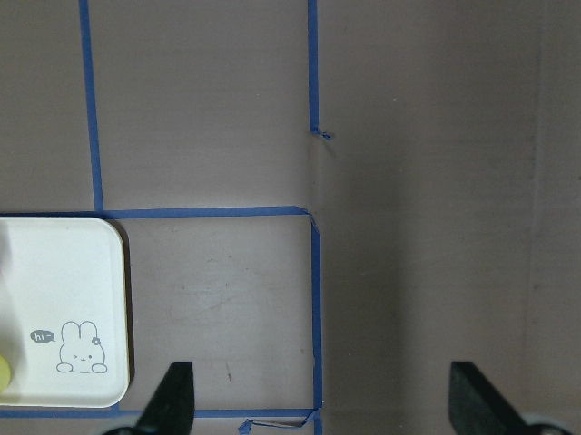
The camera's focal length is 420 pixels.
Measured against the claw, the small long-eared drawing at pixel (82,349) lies left.
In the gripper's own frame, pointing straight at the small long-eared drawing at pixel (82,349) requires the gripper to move down.
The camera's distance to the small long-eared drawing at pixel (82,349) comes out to 48.6 cm.
